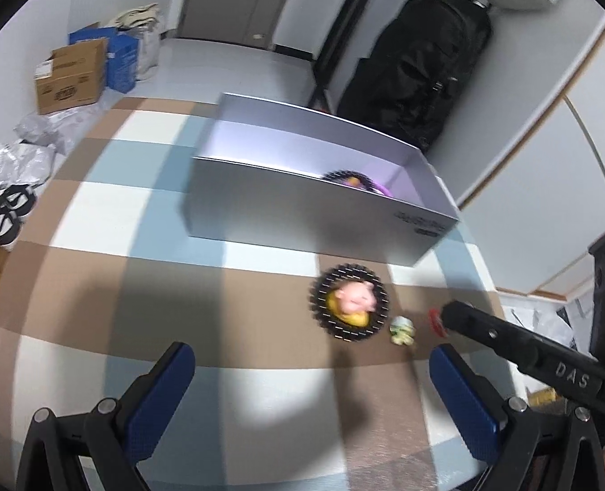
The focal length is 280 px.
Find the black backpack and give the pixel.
x=423, y=68
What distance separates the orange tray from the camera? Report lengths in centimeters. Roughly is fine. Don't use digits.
Not in the image
